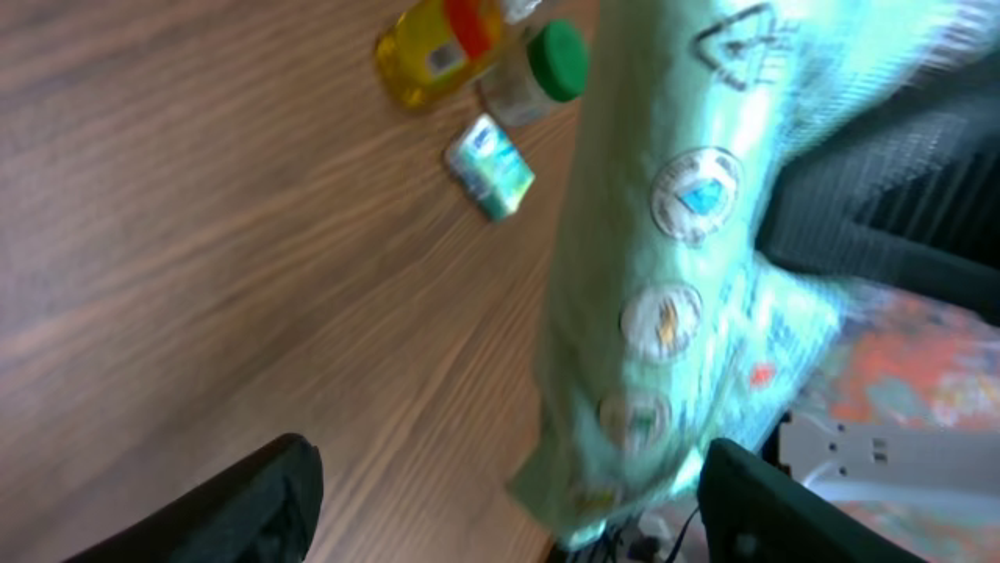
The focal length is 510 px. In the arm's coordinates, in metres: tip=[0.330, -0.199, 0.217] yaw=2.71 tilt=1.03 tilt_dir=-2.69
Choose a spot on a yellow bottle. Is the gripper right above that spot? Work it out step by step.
Yellow bottle: at (439, 47)
Where the gripper would land: (161, 431)
Error right in the picture ≈ 0.110 m
Error up in the picture ≈ 0.251 m
Picture right, in the arm's axes = (cos(yaw), sin(yaw)) = (cos(2.71), sin(2.71)) = (-0.908, 0.418)
Picture up, in the arm's axes = (-sin(yaw), cos(yaw)) = (-0.418, -0.908)
Move = error right × picture right + error up × picture up = 0.110 × (-0.908, 0.418) + 0.251 × (-0.418, -0.908) = (-0.205, -0.182) m
New position = tip + move = (0.330, -0.199) + (-0.205, -0.182) = (0.125, -0.381) m
Length of the move = √((-0.205)² + (-0.182)²) = 0.274 m
Lined up (within 0.02 m)? 0.274 ≥ 0.02, so no
